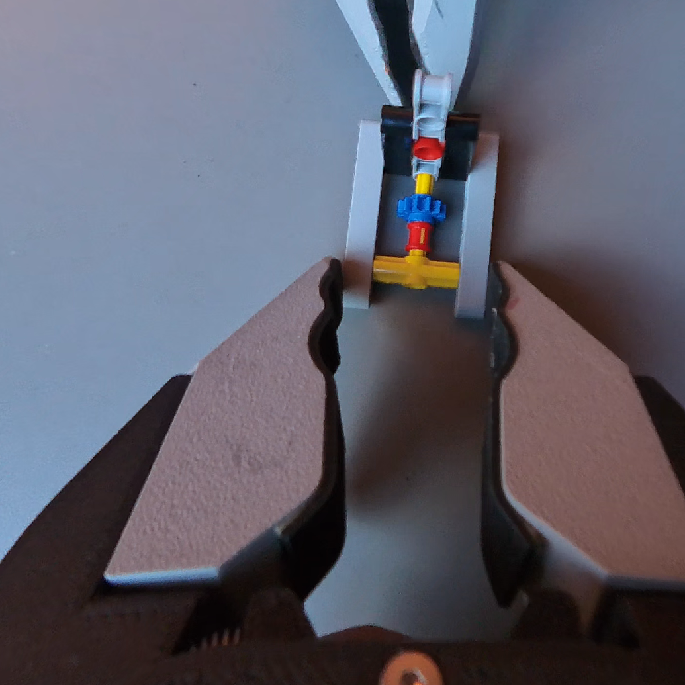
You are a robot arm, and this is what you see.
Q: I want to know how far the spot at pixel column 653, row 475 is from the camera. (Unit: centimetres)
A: That's 7.1 centimetres.
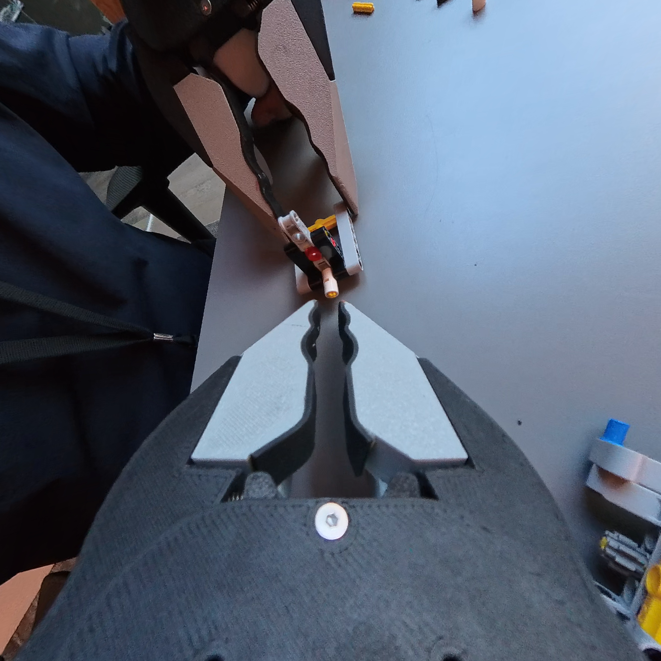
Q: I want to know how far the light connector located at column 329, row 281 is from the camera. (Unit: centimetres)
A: That's 15.7 centimetres.
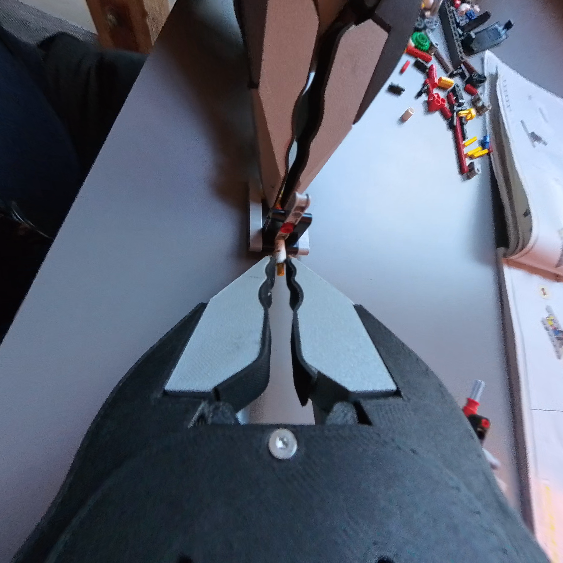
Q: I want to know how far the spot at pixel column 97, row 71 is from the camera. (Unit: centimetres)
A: That's 25.0 centimetres.
